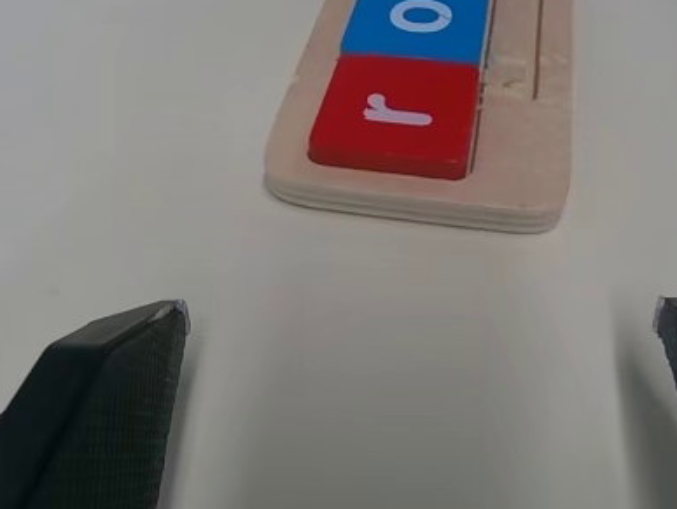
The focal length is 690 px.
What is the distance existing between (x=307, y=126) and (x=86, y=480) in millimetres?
84

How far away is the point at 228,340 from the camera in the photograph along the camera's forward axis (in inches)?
4.55

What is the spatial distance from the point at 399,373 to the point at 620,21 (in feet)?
0.354

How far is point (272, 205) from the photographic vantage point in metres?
0.133

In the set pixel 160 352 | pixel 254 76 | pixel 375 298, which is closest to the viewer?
pixel 160 352

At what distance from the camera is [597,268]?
0.393 feet

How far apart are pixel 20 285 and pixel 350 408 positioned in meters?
0.063

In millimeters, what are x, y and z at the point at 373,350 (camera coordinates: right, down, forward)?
(6, 16, 113)

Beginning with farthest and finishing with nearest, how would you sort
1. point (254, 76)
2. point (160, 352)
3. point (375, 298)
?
point (254, 76) → point (375, 298) → point (160, 352)

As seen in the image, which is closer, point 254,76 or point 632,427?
point 632,427

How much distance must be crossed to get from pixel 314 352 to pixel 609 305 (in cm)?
5.0

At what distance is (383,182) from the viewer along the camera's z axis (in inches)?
4.98

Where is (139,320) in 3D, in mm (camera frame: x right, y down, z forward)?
(-26, 9, 93)

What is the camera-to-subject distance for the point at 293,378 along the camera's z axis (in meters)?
0.111

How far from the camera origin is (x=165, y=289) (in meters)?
0.122

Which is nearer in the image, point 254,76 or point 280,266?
point 280,266

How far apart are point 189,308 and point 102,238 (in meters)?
0.025

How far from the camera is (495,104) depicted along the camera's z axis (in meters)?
0.137

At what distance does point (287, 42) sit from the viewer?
0.164 metres

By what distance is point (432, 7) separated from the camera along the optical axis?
0.152 metres

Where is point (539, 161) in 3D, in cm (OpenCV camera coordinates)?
(3.8, -1.7, 12.8)

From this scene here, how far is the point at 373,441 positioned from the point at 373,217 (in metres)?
0.043
